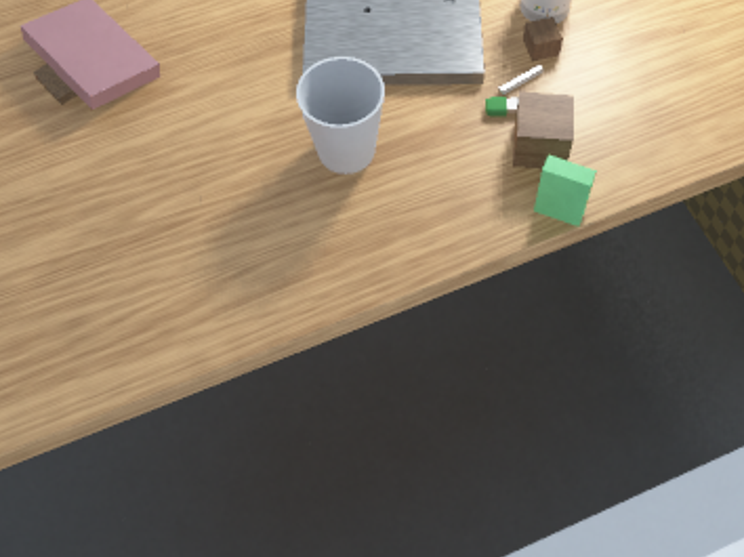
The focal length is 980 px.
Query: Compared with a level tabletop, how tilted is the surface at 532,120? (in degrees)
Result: Approximately 0°
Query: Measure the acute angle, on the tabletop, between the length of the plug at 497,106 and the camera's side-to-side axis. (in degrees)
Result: Approximately 1°
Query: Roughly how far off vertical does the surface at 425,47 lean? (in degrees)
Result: Approximately 90°
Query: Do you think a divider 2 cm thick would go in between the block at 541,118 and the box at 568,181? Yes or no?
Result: Yes
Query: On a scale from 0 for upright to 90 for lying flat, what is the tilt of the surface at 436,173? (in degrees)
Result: Approximately 90°
